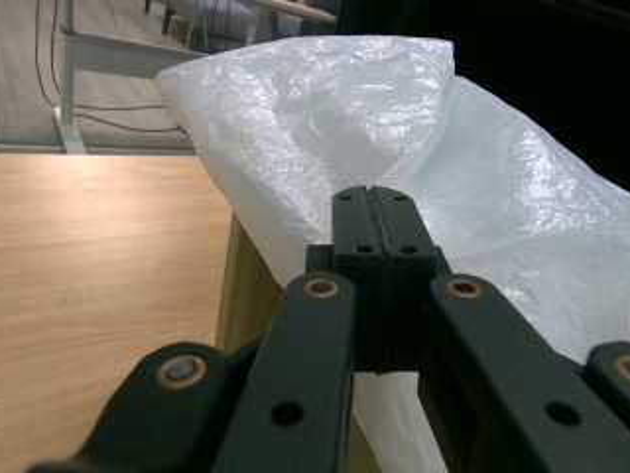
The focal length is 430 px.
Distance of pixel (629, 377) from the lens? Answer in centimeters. 5.4 cm
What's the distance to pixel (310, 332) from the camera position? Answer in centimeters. 6.5 cm
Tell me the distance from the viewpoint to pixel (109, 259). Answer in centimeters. 38.7 cm
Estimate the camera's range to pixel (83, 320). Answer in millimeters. 326 mm
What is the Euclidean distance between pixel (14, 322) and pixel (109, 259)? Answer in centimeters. 9.2 cm
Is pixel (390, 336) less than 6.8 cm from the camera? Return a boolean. False
